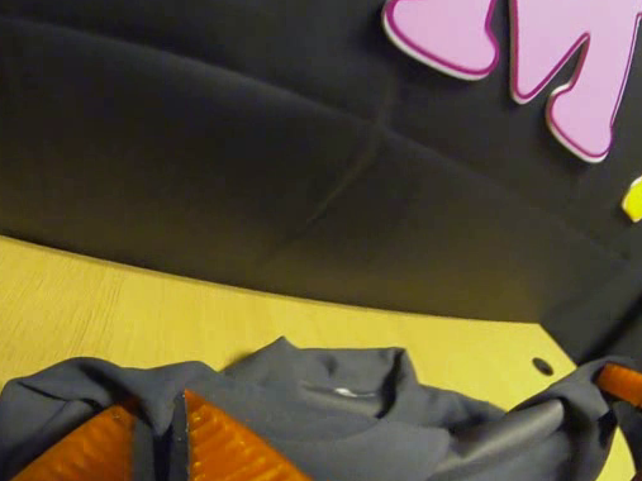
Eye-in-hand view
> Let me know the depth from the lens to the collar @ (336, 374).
around 14.9 in
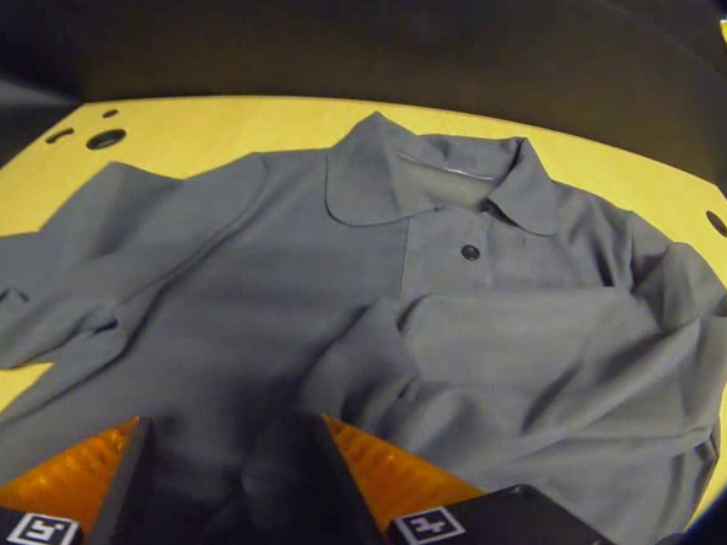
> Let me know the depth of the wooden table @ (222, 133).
around 15.1 in
